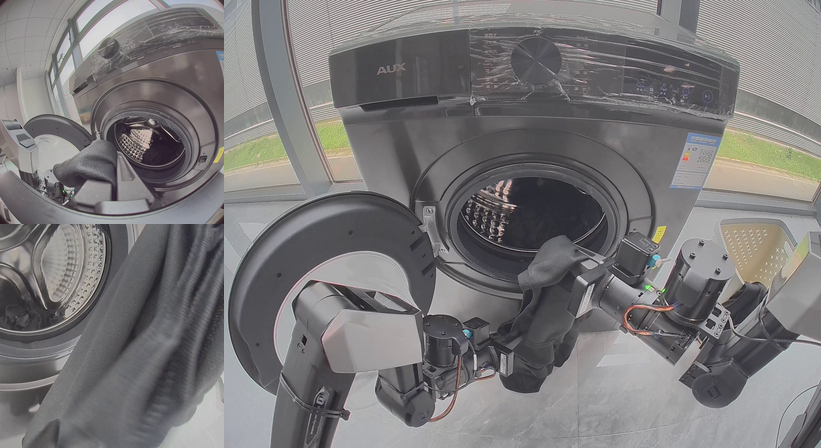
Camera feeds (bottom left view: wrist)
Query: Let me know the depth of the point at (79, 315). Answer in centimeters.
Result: 30.4 cm
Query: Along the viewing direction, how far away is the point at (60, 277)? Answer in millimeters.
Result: 456 mm
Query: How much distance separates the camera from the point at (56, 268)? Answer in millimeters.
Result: 423 mm
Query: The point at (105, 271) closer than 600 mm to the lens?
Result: yes
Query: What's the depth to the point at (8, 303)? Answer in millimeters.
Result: 348 mm
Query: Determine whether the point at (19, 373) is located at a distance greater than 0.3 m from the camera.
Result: no
